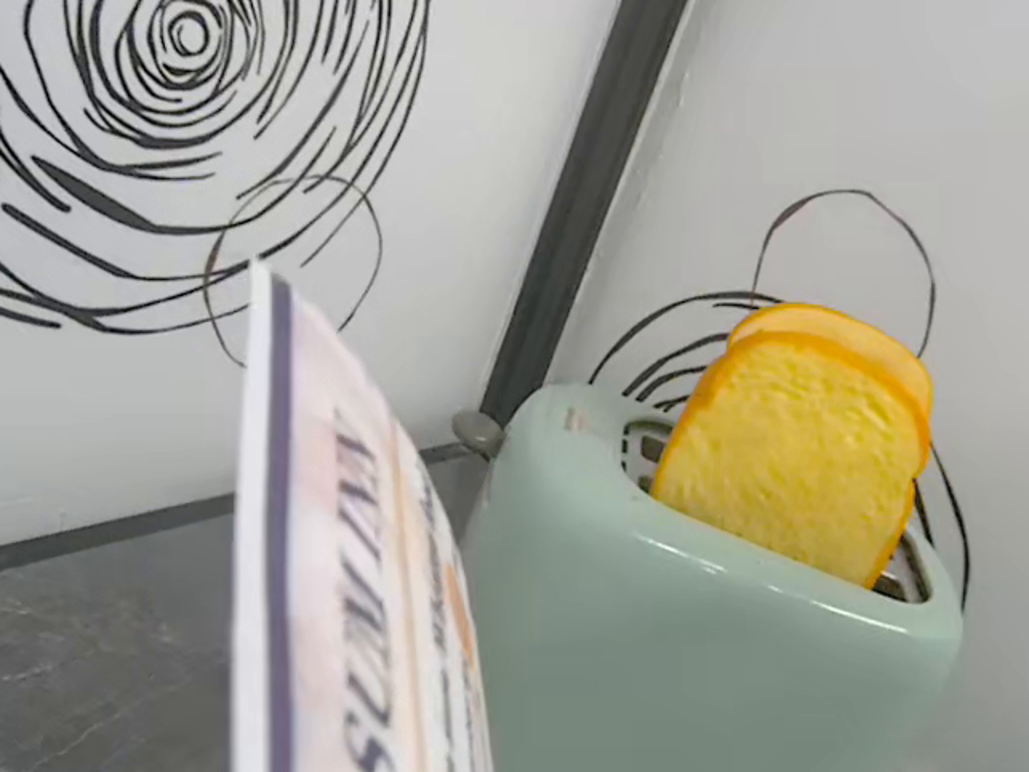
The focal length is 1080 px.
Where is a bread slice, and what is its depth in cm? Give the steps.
Location: (800, 444)
Edge pixels: (698, 386), (916, 478)
Span in pixels = √((916 − 698)² + (478 − 386)²) = 237 px
Physical span ≈ 10.1 cm
Distance = focal length × physical span ÷ span in pixels = 1080 × 10.1 ÷ 237 = 46.0 cm
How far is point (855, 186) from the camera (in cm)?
64.8
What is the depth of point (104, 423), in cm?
58.7
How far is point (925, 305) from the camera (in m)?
0.63
